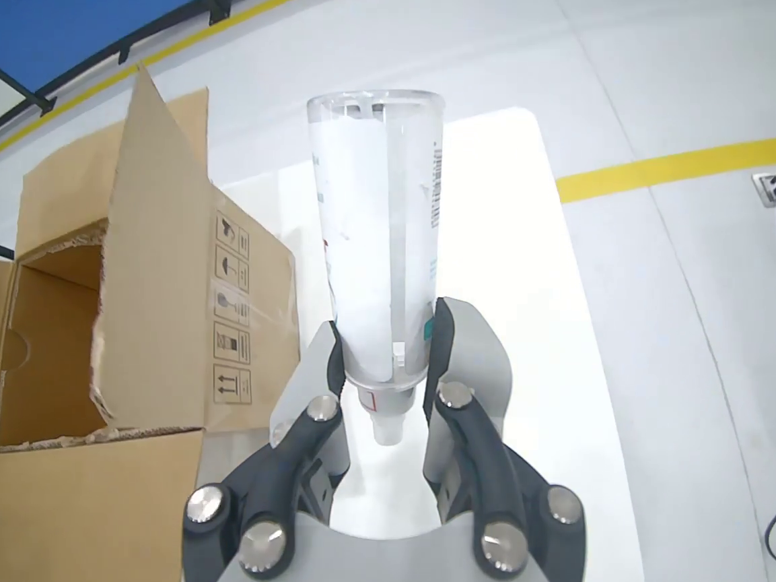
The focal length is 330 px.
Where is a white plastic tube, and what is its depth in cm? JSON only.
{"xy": [377, 143], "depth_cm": 7.7}
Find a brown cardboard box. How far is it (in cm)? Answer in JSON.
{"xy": [141, 323], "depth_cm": 20.4}
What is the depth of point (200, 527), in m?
0.06
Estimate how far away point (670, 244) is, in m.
0.96
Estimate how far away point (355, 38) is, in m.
1.55
